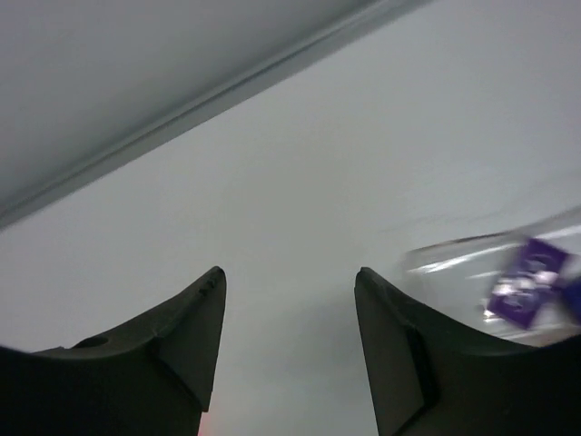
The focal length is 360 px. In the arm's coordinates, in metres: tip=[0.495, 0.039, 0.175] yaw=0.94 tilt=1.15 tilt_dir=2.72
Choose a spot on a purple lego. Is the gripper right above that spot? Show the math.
Purple lego: pixel (523, 288)
Spot straight below the gripper: (380, 296)
Error right in the image ≈ 0.105 m
Error up in the image ≈ 0.001 m
Image right, in the arm's axes = (cos(yaw), sin(yaw)) = (cos(0.94), sin(0.94)) = (0.590, 0.808)
Image up, in the arm's axes = (-sin(yaw), cos(yaw)) = (-0.808, 0.590)
Move = error right × image right + error up × image up = 0.105 × (0.590, 0.808) + 0.001 × (-0.808, 0.590) = (0.061, 0.085) m
Goal = tip + move = (0.495, 0.039) + (0.061, 0.085) = (0.556, 0.124) m
Distance to move = √(0.061² + 0.085²) = 0.105 m
Lined up (within 0.02 m)? 0.105 ≥ 0.02, so no
